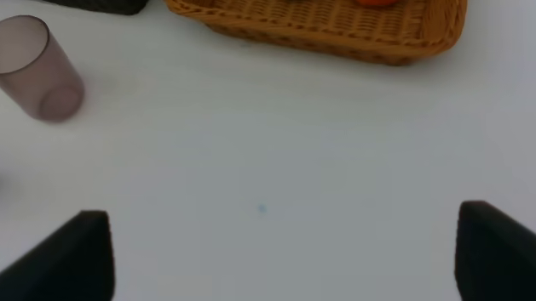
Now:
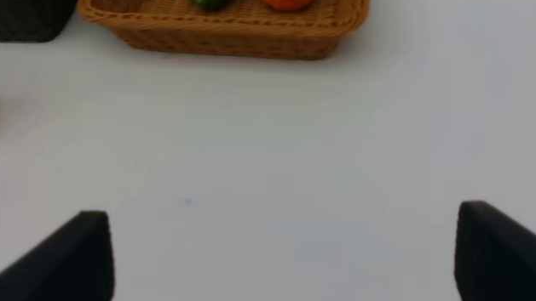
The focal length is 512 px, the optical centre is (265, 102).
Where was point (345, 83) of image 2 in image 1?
[425, 97]
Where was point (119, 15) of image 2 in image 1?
[204, 10]
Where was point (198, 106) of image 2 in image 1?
[273, 106]
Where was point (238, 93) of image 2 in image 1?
[313, 95]
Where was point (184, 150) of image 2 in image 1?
[258, 154]
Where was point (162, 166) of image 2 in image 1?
[236, 168]
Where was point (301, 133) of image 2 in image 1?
[373, 150]
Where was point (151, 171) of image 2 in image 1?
[226, 172]
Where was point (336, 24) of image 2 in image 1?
[425, 44]
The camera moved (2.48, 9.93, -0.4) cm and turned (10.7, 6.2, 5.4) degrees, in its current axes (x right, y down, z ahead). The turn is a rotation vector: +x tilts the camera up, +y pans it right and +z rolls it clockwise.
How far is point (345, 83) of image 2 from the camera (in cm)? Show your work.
Same point in image 1: (425, 97)
Lens distortion: small
Corrected for the turn = (425, 97) rotated by (-10.7, -6.2, -5.4) degrees = (371, 180)
Disparity in y = 180 − 83 = 97 px
Pixels from centre = 180 − 102 = 78 px
Depth = (focal length × move down − pixels from centre × move ahead) ÷ disparity = (512 × 9.93 − 78 × (-0.4)) ÷ 97 = (5084.16 − (-31.2)) ÷ 97 = 5115.36 ÷ 97 = 52.7 cm
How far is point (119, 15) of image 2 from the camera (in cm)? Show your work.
Same point in image 1: (204, 10)
Lens distortion: small
Corrected for the turn = (204, 10) rotated by (-10.7, -6.2, -5.4) degrees = (144, 114)
Disparity in y = 114 − 15 = 99 px
Pixels from centre = 114 − 102 = 12 px
Depth = (focal length × move down − pixels from centre × move ahead) ÷ disparity = (512 × 9.93 − 12 × (-0.4)) ÷ 99 = (5084.16 − (-4.8)) ÷ 99 = 5088.96 ÷ 99 = 51.4 cm
